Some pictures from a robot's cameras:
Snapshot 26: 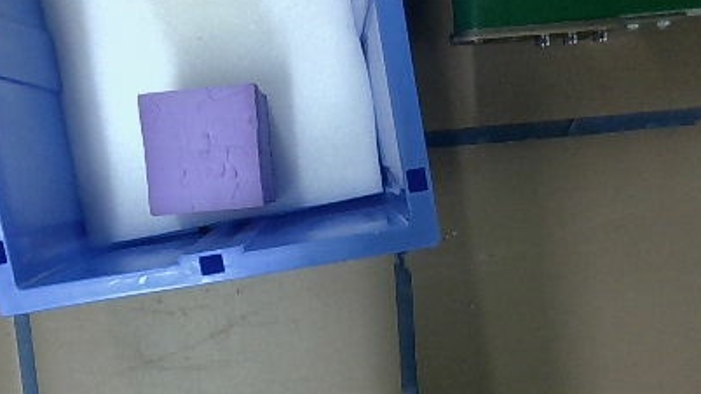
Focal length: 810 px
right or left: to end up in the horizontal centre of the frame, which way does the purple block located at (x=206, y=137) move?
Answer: right
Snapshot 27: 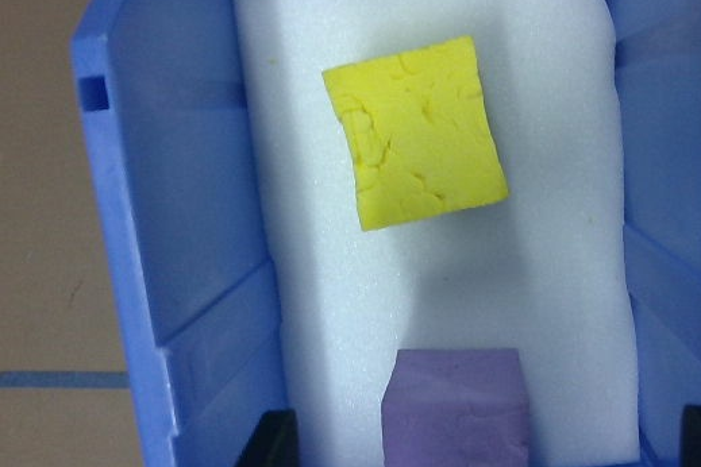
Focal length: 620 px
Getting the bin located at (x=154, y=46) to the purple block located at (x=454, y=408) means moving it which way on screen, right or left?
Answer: right
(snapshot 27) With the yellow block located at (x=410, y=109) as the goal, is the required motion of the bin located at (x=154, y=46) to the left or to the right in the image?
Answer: right
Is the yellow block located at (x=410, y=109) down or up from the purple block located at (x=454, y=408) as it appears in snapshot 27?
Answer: up
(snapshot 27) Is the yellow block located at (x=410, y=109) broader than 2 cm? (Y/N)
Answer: Y
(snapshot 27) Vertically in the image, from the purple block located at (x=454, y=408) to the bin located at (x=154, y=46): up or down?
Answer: up
